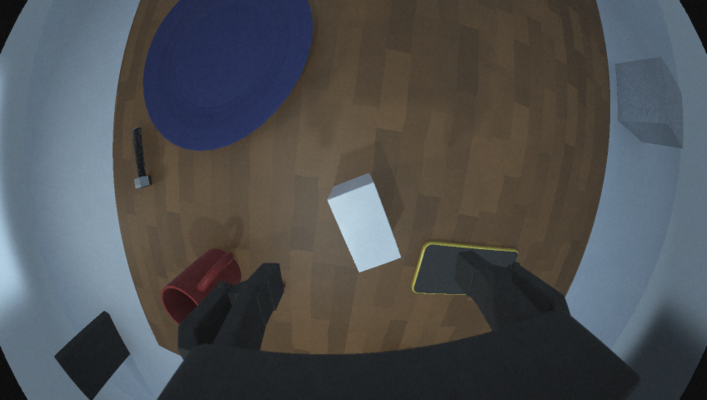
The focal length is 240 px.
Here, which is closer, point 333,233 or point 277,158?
point 277,158

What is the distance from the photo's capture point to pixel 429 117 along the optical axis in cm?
24.5

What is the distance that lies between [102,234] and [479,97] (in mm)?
2226

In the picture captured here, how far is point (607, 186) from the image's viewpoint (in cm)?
95.9

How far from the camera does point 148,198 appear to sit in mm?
268

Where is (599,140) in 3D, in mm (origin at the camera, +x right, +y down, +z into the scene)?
(422, -102, 242)

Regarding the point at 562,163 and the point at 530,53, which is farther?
the point at 562,163

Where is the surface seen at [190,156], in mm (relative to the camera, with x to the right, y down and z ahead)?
(-211, -57, 254)

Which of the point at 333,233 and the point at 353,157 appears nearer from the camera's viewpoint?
the point at 353,157

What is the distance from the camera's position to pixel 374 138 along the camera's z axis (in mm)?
252

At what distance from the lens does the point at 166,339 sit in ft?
1.126

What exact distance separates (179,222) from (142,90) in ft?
0.701

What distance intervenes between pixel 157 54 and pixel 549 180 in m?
0.581

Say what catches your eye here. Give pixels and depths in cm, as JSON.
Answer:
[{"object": "bolt", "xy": [140, 160], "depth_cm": 24.0}, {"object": "phone", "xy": [443, 265], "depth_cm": 27.9}, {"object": "mug", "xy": [192, 279], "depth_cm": 20.9}, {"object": "plate", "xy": [223, 67], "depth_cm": 22.5}, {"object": "block", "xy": [363, 222], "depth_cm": 20.7}]

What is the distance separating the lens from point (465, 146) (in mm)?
252

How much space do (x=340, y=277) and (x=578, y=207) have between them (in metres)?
0.401

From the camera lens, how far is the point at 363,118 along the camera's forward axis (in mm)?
246

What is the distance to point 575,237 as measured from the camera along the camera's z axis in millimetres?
283
